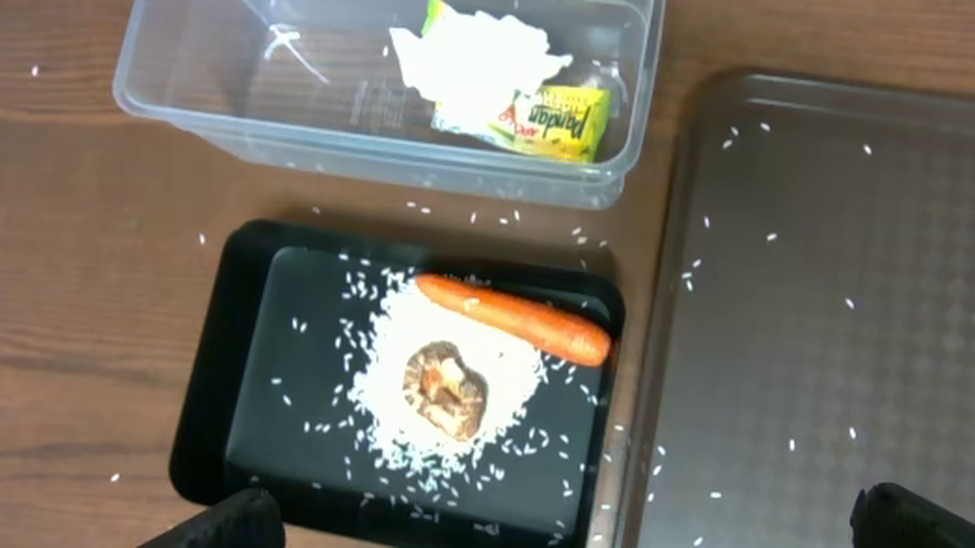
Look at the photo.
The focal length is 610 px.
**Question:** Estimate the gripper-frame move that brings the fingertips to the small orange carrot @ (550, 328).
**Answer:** 12 mm left, 112 mm down and 270 mm forward.

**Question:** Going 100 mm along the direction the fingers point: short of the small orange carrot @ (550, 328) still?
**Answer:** Yes.

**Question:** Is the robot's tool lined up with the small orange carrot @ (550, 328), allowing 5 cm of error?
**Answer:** No.

